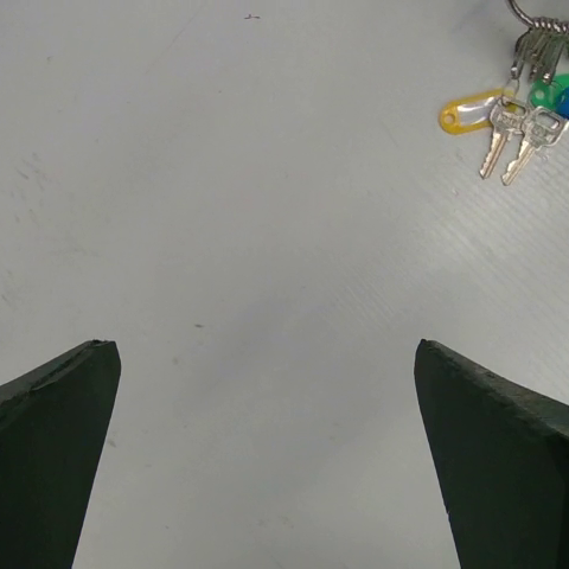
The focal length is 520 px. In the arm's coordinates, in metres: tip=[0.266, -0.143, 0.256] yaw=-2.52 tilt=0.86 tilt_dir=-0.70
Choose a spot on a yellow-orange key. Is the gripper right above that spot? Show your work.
Yellow-orange key: pixel (466, 112)
Going straight down, the gripper lands at: (357, 297)
Error right in the image: about 0.072 m
Error up in the image: about 0.128 m
Image right, in the arm's axes = (cos(yaw), sin(yaw)) = (cos(-2.52), sin(-2.52)) = (-0.813, -0.582)
Image up, in the arm's axes = (-sin(yaw), cos(yaw)) = (0.582, -0.813)
Move = error right * image right + error up * image up = 0.072 * (-0.813, -0.582) + 0.128 * (0.582, -0.813) = (0.016, -0.146) m
Goal = tip + move = (0.266, -0.143) + (0.016, -0.146) = (0.282, -0.289) m
Distance to move = sqrt(0.016^2 + (-0.146)^2) = 0.147 m
Lined up (within 0.02 m)? 0.147 >= 0.02, so no
